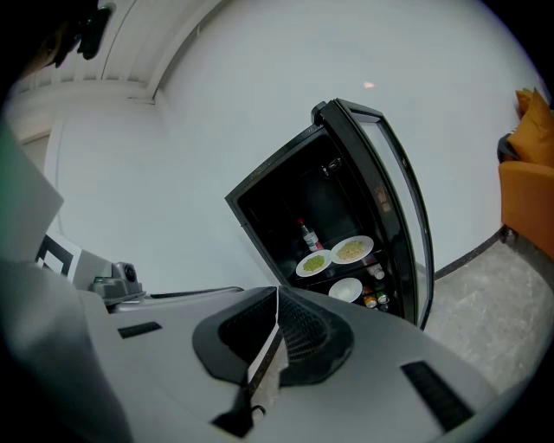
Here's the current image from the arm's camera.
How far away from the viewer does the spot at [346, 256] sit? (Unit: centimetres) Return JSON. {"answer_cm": 38.0}
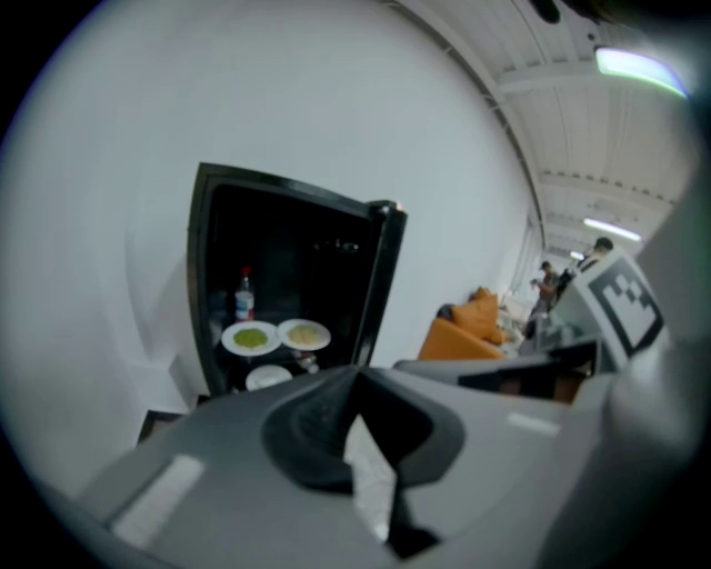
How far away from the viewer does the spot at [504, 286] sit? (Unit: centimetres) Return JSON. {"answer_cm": 218.5}
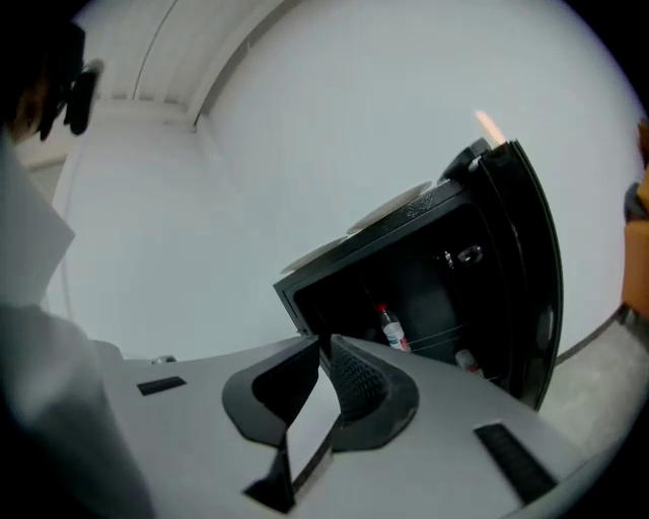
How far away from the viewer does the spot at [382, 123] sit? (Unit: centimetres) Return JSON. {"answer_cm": 41.1}
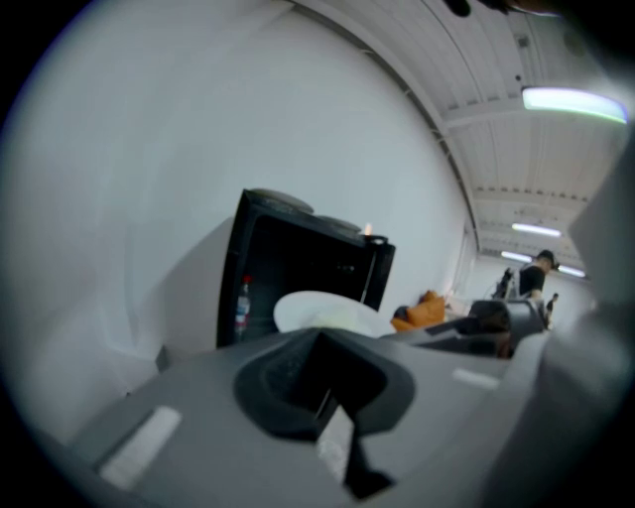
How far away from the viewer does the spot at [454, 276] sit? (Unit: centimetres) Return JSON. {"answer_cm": 242.3}
